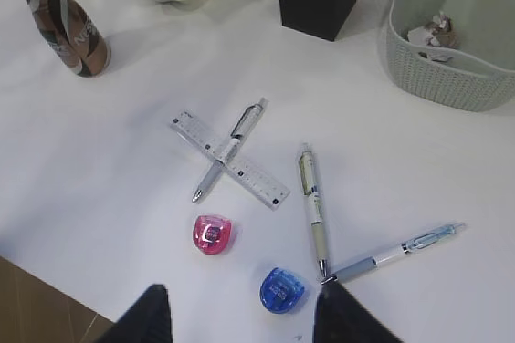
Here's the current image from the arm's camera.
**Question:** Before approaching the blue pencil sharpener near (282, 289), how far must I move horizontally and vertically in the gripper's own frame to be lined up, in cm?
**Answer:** right by 4.5 cm; down by 18.1 cm

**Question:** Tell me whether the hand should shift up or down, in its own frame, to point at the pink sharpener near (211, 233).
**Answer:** down

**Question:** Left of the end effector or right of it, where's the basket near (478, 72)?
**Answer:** right

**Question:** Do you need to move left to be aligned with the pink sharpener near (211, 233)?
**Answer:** yes

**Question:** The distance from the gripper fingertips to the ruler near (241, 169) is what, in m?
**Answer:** 0.383 m

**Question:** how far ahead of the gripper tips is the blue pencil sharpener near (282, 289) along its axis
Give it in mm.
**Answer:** 255 mm

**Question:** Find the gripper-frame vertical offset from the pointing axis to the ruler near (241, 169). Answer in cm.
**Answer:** down by 10.1 cm

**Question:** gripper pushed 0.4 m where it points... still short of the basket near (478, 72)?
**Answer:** no

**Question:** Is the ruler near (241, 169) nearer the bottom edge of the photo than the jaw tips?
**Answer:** no

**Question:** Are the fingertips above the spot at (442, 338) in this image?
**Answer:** yes

